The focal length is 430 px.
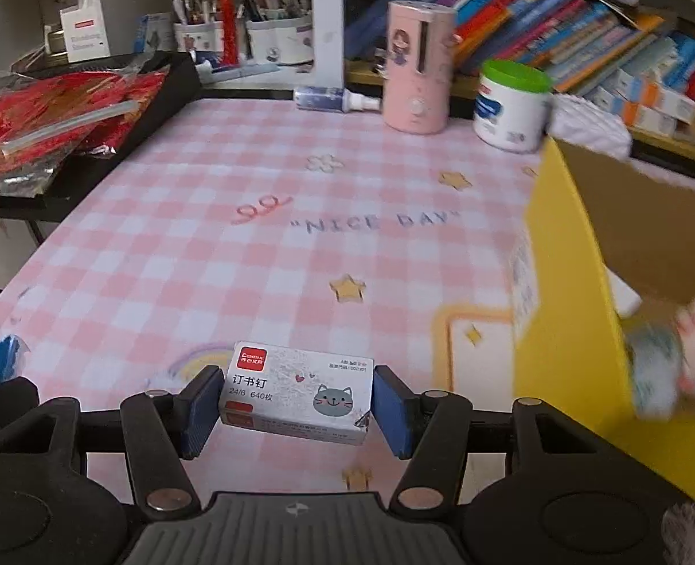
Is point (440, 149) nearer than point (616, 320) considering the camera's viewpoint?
No

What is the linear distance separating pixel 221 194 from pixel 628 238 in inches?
14.70

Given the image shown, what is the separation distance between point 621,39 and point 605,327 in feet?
2.053

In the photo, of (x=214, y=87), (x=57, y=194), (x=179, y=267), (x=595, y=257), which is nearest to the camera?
(x=595, y=257)

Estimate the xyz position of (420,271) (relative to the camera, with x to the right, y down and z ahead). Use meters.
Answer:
(0.057, -0.008, 0.335)

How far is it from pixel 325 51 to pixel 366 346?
0.436m

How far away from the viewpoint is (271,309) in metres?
0.298

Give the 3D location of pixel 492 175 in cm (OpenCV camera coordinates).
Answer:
(16.6, -11.8, 45.4)

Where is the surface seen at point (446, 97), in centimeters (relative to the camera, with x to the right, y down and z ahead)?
(12.9, -22.9, 49.2)

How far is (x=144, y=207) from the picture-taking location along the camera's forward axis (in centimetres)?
38.1

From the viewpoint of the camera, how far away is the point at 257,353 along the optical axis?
0.135m

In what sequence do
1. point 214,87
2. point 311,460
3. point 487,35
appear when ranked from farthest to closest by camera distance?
point 214,87 > point 487,35 > point 311,460

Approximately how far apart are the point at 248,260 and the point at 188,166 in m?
0.181

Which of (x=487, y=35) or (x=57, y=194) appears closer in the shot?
(x=57, y=194)

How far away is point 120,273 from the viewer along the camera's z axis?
313 millimetres

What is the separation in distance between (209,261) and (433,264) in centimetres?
18.0

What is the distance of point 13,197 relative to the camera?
39.4 centimetres

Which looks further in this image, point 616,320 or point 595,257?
point 595,257

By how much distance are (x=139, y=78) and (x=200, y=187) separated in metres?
0.233

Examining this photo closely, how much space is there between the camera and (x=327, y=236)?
0.359 metres

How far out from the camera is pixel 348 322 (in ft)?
0.965

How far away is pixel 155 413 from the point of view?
82 mm

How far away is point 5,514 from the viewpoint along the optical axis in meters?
0.040
